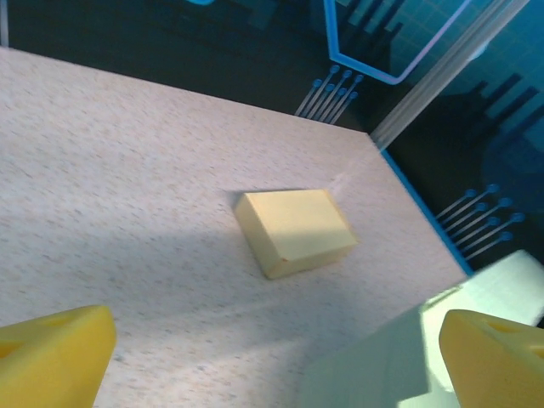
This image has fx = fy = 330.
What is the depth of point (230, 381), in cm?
31.0
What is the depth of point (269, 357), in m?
0.344
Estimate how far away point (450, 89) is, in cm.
74.6
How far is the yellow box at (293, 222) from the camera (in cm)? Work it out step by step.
Real size ≈ 11.3 cm
Endpoints: (279, 191), (315, 267)
Apparent size = √((315 − 279)² + (267 − 191)²) = 84 px
Depth = focal length × real size ÷ apparent size = 330 × 11.3 ÷ 84 = 44.4 cm
